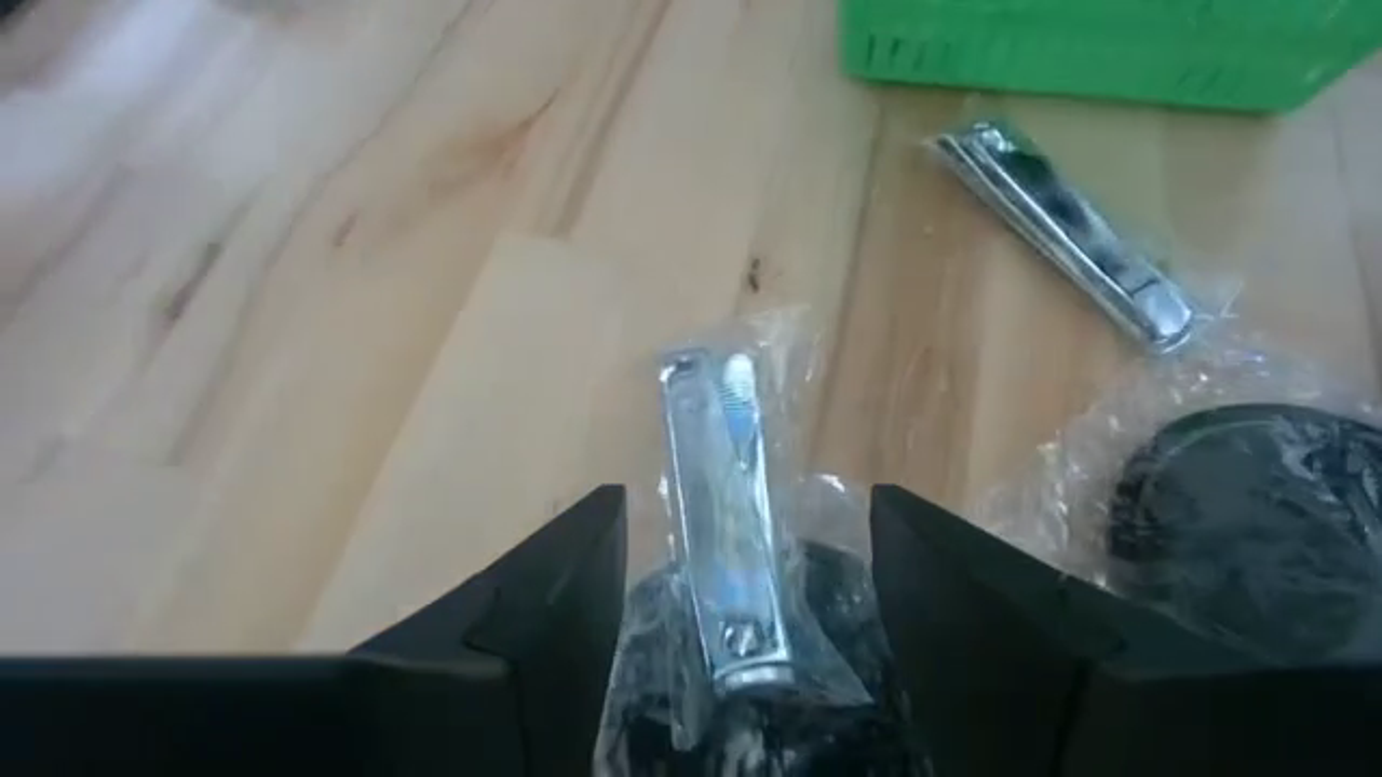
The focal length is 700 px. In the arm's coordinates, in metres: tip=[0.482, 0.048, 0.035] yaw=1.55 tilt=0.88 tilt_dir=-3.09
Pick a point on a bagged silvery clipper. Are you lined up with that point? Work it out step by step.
Bagged silvery clipper: pixel (715, 519)
Where the gripper would land if lowered straight down: (761, 571)
Offset right in the image: about -0.009 m
Offset up in the image: about 0.012 m
Image right, in the arm's axes = (cos(yaw), sin(yaw)) = (cos(1.55), sin(1.55)) = (0.021, 1.000)
Image up, in the arm's axes = (-sin(yaw), cos(yaw)) = (-1.000, 0.021)
Move = offset right * image right + offset up * image up = -0.009 * (0.021, 1.000) + 0.012 * (-1.000, 0.021) = (-0.012, -0.009) m
New position = tip + move = (0.482, 0.048) + (-0.012, -0.009) = (0.470, 0.039) m
Distance to move = sqrt((-0.012)^2 + (-0.009)^2) = 0.015 m
Lined up (within 0.02 m)? 0.015 < 0.02, so yes
